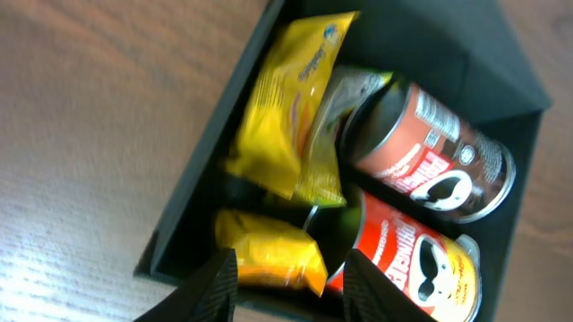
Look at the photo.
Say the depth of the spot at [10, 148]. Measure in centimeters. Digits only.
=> 16
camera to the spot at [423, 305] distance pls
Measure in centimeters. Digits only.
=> 17
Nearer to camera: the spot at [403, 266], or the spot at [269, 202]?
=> spot at [403, 266]
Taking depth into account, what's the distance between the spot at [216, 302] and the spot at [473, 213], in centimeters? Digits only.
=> 20
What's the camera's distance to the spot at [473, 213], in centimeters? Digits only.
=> 20
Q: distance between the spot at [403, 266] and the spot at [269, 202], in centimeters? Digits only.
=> 9
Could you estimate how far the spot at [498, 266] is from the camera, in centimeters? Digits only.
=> 18
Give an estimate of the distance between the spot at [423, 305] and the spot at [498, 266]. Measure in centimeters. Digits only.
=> 6
